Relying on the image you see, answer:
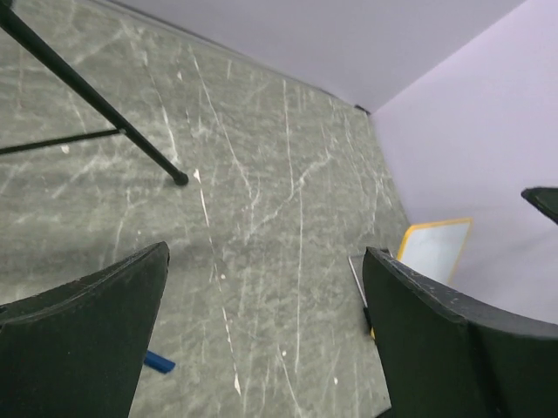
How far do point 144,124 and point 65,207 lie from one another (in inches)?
6.92

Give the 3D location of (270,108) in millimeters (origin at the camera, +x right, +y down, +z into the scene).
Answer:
(-15, -216, 717)

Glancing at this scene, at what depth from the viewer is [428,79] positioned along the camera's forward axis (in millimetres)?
912

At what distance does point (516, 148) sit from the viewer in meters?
0.76

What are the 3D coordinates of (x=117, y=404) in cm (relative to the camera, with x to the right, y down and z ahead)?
(-4.9, 6.0, 10.4)

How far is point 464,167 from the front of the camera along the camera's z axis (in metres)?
0.84

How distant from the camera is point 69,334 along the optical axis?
0.256 ft

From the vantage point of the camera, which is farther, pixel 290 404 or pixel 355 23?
pixel 355 23

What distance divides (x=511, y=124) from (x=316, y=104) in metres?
0.45

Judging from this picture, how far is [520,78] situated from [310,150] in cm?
49.9

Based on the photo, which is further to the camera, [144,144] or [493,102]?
[493,102]

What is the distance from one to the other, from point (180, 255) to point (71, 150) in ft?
0.62

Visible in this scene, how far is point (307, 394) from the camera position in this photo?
0.49 meters

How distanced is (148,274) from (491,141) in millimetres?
883

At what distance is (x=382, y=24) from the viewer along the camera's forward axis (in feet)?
2.44

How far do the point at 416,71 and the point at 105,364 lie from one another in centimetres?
100.2

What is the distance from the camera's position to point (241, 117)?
0.65 meters

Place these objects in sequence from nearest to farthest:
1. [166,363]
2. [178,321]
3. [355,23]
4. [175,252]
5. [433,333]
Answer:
[433,333]
[166,363]
[178,321]
[175,252]
[355,23]

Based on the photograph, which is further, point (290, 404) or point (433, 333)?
point (290, 404)

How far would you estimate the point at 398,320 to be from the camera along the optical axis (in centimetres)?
11.1

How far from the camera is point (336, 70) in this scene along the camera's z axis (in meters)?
0.85

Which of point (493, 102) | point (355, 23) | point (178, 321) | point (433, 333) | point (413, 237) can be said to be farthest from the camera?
point (493, 102)

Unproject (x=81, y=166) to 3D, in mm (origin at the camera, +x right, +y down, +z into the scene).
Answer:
(-243, -55, 419)
